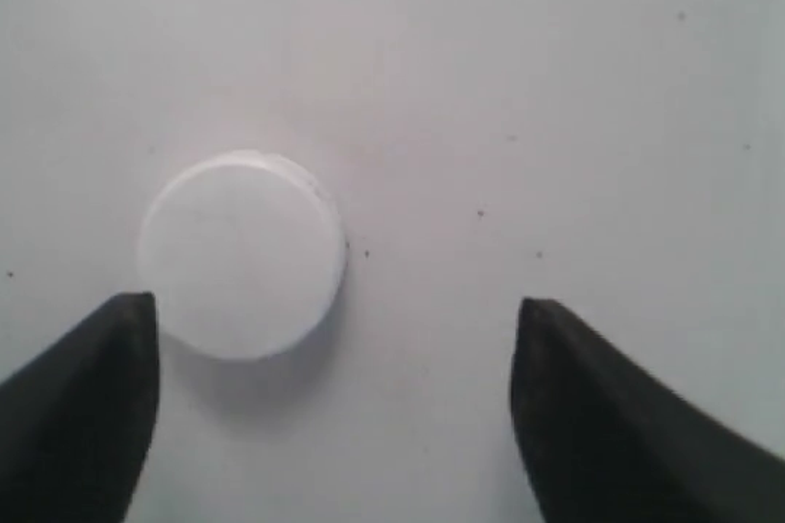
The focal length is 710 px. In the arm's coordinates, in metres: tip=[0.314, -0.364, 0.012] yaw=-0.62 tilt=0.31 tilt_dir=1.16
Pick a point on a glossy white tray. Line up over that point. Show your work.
Glossy white tray: pixel (573, 60)
Spot straight below the gripper: (354, 292)
Gap right in the image: about 0.046 m
Gap up in the image: about 0.050 m
Image right, in the arm's axes = (cos(yaw), sin(yaw)) = (cos(-0.62), sin(-0.62)) = (0.814, -0.581)
Image up, in the arm's axes = (-sin(yaw), cos(yaw)) = (0.581, 0.814)
Move = gap right * image right + gap up * image up = 0.046 * (0.814, -0.581) + 0.050 * (0.581, 0.814) = (0.066, 0.014) m
New position = tip + move = (0.314, -0.364) + (0.066, 0.014) = (0.380, -0.350) m
Length of the move = sqrt(0.066^2 + 0.014^2) = 0.067 m
Lined up already (within 0.02 m)? 0.067 >= 0.02, so no
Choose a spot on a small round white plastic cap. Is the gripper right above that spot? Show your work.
Small round white plastic cap: pixel (245, 252)
Spot straight below the gripper: (354, 292)
Gap right in the image: about -0.023 m
Gap up in the image: about 0.010 m
Image right, in the arm's axes = (cos(yaw), sin(yaw)) = (cos(-0.62), sin(-0.62)) = (0.814, -0.581)
Image up, in the arm's axes = (-sin(yaw), cos(yaw)) = (0.581, 0.814)
Move = gap right * image right + gap up * image up = -0.023 * (0.814, -0.581) + 0.010 * (0.581, 0.814) = (-0.013, 0.022) m
New position = tip + move = (0.314, -0.364) + (-0.013, 0.022) = (0.301, -0.342) m
Length of the move = sqrt((-0.013)^2 + 0.022^2) = 0.026 m
Lined up (within 0.02 m)? 0.026 >= 0.02, so no
